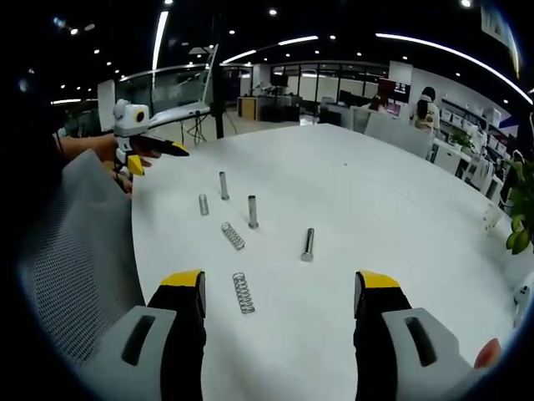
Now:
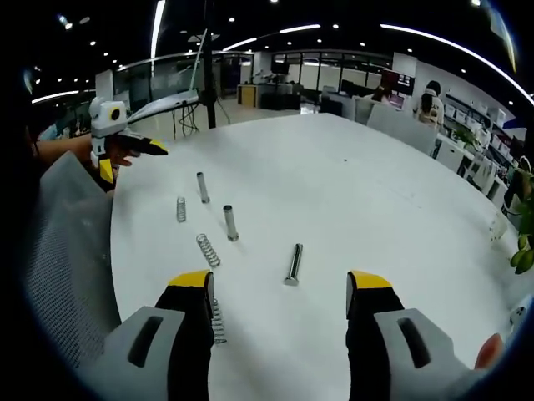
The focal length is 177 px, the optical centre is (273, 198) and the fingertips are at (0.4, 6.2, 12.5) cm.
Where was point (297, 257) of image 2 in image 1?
[310, 238]
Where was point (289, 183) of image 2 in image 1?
[298, 183]
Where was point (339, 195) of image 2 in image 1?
[342, 193]
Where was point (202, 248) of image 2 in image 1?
[227, 235]
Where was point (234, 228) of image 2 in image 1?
[256, 217]
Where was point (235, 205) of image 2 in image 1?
[257, 195]
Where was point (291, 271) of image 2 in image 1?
[306, 248]
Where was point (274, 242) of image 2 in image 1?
[290, 228]
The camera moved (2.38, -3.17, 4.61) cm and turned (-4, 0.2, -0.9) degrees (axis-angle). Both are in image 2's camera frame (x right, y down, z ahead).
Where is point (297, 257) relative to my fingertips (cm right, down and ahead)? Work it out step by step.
In image 1: (310, 238)
Lens distortion: small
With the camera's turn undone = (310, 238) rotated by (4, -0.2, 0.9) degrees = (308, 226)
Disparity in y = 226 - 257 = -31 px
Pixels from centre = 226 - 198 = 28 px
Depth = (focal length · move down - pixels from centre · move ahead) / disparity = (177 · (-3.17) - 28 · 4.61) / (-31) = (-561.09 - 129.08) / (-31) = -690.17 / (-31) = 22.3 cm
Right of the camera ≈ 3.1 cm
Down from the camera ≈ 7.7 cm
Offset = (right, down, depth) - fingertips = (3.1, 7.7, 22.3) - (0.4, 6.2, 12.5) = (2.7, 1.5, 9.8) cm
Between the fingers? no
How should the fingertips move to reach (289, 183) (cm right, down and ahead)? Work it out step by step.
In image 1: (298, 183)
Lens distortion: small
With the camera's turn undone = (298, 183) rotated by (4, -0.2, 0.9) degrees = (298, 171)
Disparity in y = 171 - 183 = -12 px
Pixels from centre = 171 - 198 = -27 px
Depth = (focal length · move down - pixels from centre · move ahead) / disparity = (177 · (-3.17) - (-27) · 4.61) / (-12) = (-561.09 - (-124.47)) / (-12) = -436.62 / (-12) = 36.4 cm
Right of the camera = (x - centre x) · depth / focal length = (289 - 273) · 36.4 / 177 = 3.3 cm
Down from the camera = (y - centre y) · depth / focal length = (183 - 198) · 36.4 / 177 = -3.1 cm
Offset = (right, down, depth) - fingertips = (3.3, -3.1, 36.4) - (0.4, 6.2, 12.5) = (2.9, -9.3, 23.9) cm
Between the fingers? no
